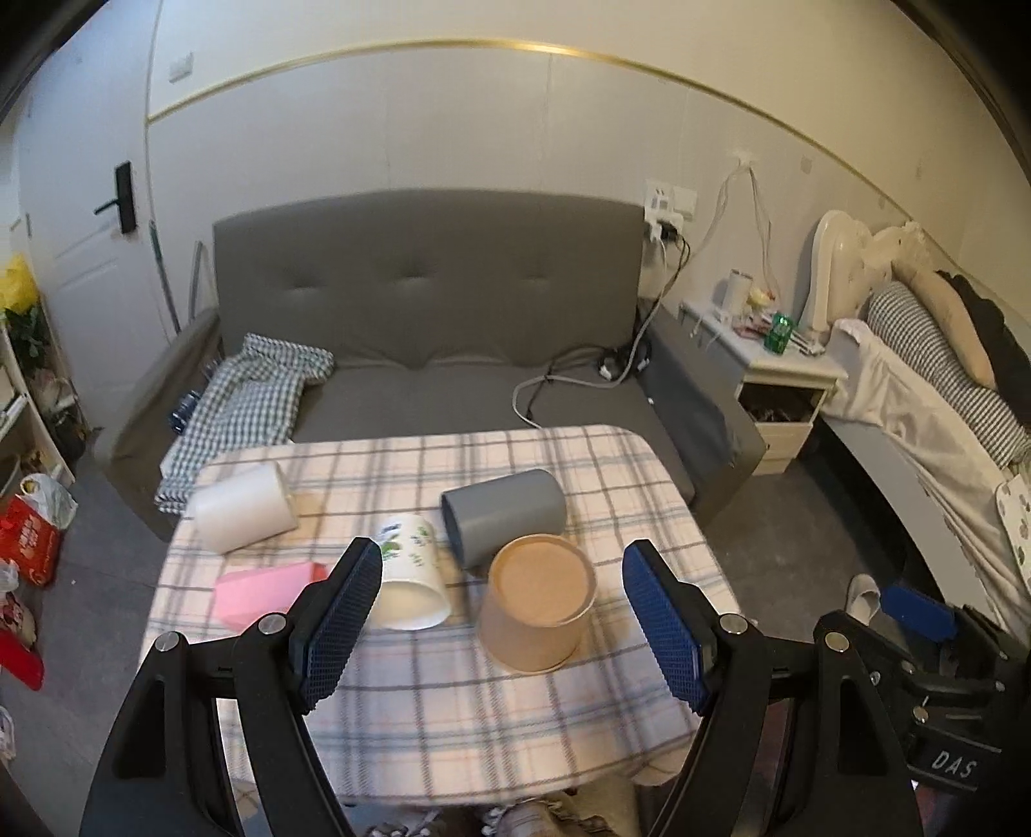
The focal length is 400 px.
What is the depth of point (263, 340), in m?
0.90
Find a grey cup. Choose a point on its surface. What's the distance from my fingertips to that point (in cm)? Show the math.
Where the fingertips would meet: at (500, 544), depth: about 13.1 cm
Grey cup: at (505, 512), depth: about 32.9 cm
Ahead = object depth - fingertip depth = 32.9 - 13.1 = 19.8 cm
Right of the fingertips: about 0.4 cm
Down from the fingertips: about 2.6 cm
Distance = sqrt(ahead^2 + right^2 + down^2) = sqrt(19.8^2 + 0.4^2 + 2.6^2) = 20.0 cm
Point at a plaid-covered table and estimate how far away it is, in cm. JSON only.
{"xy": [450, 709], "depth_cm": 25.1}
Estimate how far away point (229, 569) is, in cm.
31.7
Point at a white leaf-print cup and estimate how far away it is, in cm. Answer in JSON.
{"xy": [412, 573], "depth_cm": 27.2}
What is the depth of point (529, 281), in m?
0.93
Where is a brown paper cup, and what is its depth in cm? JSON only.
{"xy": [539, 602], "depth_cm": 24.6}
